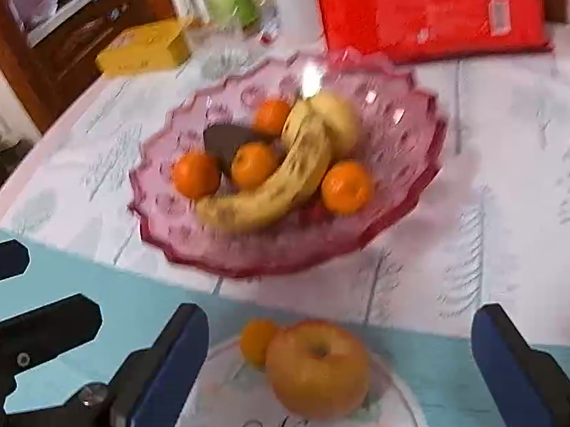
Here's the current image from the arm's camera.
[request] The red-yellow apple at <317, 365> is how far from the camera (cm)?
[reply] Approx. 21.9 centimetres
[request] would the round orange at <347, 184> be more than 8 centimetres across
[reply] No
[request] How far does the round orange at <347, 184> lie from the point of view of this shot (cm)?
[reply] Approx. 31.6 centimetres
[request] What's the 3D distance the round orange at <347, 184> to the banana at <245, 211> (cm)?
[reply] Approx. 8.1 centimetres
